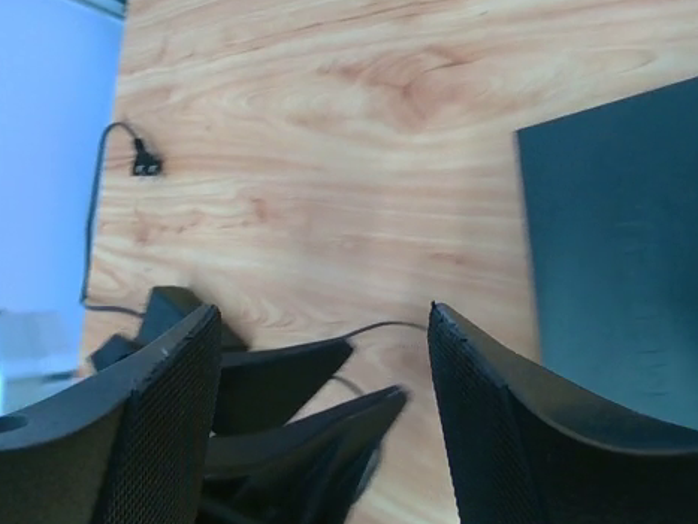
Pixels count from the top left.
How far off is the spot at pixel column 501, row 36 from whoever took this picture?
~0.339 meters

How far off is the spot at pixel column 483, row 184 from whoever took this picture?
~0.341 meters

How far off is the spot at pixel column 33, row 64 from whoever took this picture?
~0.633 meters

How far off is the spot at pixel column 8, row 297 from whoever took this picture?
~0.642 meters

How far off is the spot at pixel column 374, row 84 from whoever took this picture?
~0.401 meters

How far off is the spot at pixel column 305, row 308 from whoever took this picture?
~0.428 meters

